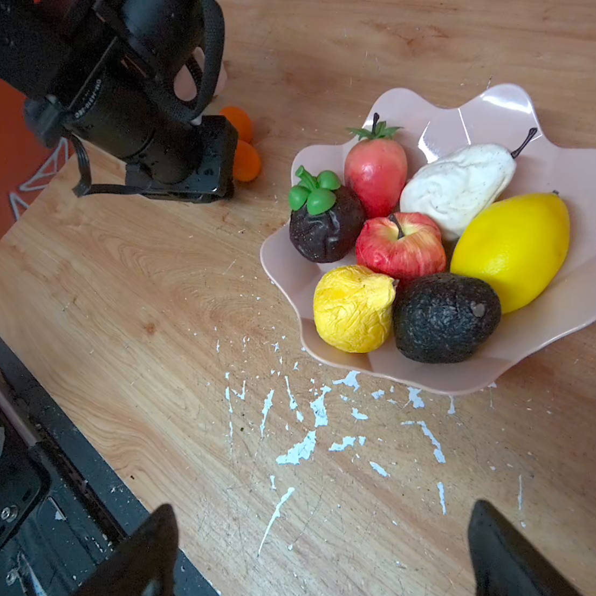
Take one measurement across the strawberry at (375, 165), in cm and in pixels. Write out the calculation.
Real size ≈ 5.0 cm
Edge pixels: (344, 165), (406, 165)
Size in pixels = 406 − 344 = 62 px
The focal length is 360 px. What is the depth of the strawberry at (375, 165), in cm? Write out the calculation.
Distance = focal length × real size ÷ size in pixels = 360 × 5.0 ÷ 62 = 29.0 cm
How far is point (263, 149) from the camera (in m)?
0.45
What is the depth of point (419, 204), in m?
0.28
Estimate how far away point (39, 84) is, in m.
0.21
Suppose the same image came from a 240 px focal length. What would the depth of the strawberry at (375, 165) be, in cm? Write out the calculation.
Distance = focal length × real size ÷ size in pixels = 240 × 5.0 ÷ 62 = 19.4 cm
